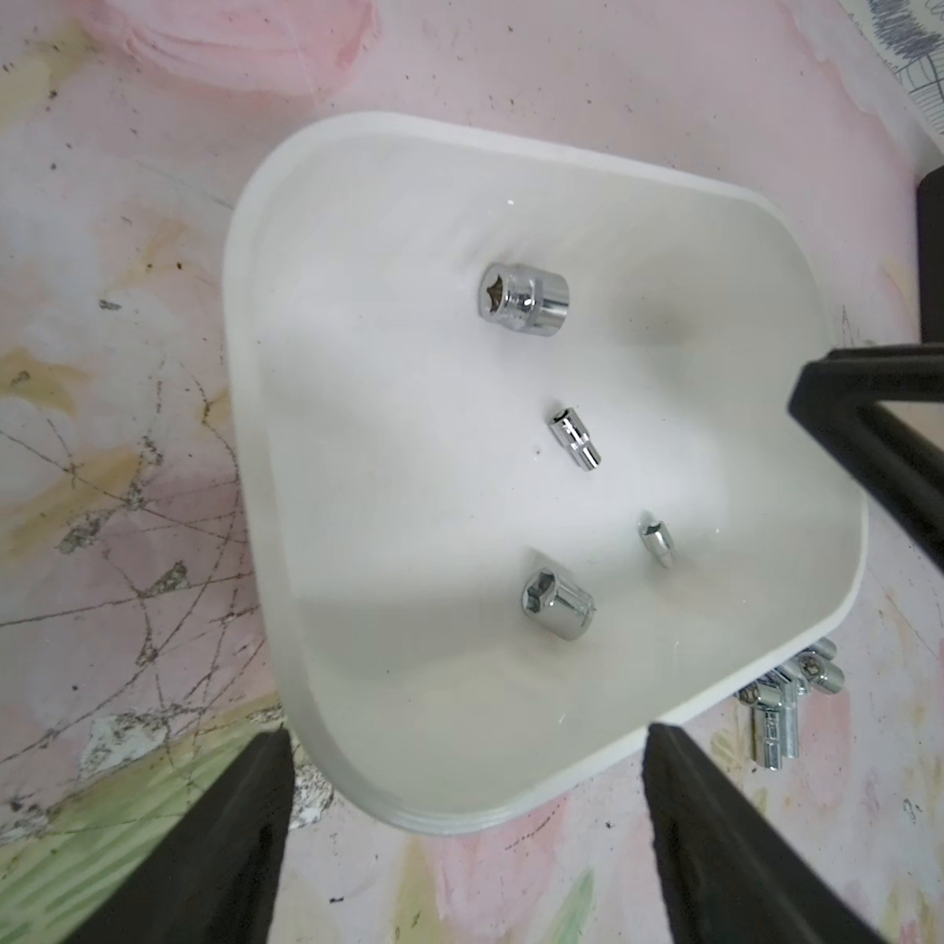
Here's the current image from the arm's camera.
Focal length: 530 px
Does the end effector need a leftward or rightward shift to align with the small socket at pixel <569, 430>? right
